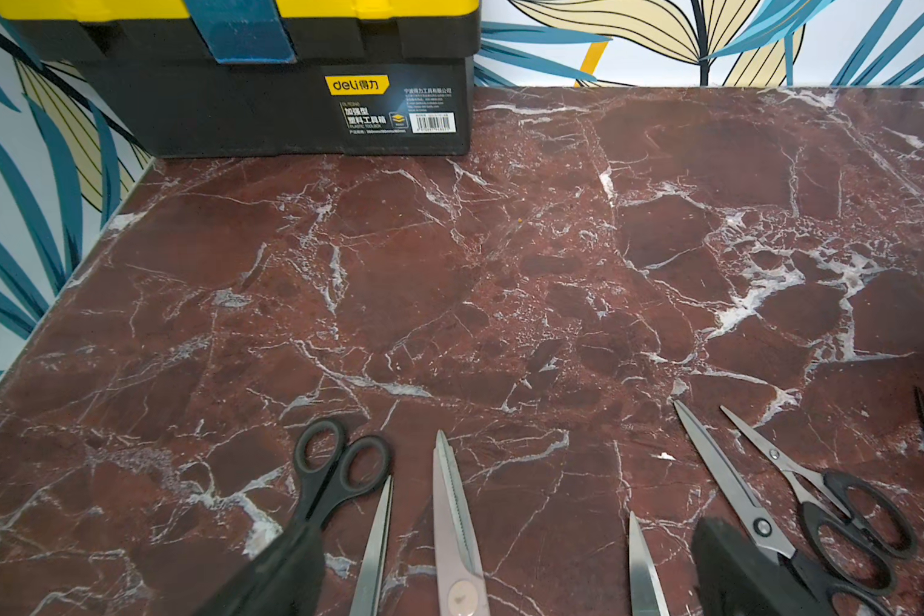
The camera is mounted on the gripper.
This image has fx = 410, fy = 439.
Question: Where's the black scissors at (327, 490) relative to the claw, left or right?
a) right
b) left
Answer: b)

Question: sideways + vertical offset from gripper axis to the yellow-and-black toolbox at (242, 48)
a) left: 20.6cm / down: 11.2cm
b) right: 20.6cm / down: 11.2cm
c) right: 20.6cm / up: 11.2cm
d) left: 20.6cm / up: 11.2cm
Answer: d)

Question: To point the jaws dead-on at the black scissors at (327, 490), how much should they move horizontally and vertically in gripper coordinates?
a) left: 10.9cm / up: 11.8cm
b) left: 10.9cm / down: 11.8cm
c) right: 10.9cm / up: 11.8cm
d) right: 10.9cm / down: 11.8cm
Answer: b)

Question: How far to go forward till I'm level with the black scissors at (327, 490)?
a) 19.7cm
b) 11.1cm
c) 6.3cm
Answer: b)

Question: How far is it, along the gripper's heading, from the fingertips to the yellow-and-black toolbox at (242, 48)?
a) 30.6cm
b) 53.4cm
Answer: a)

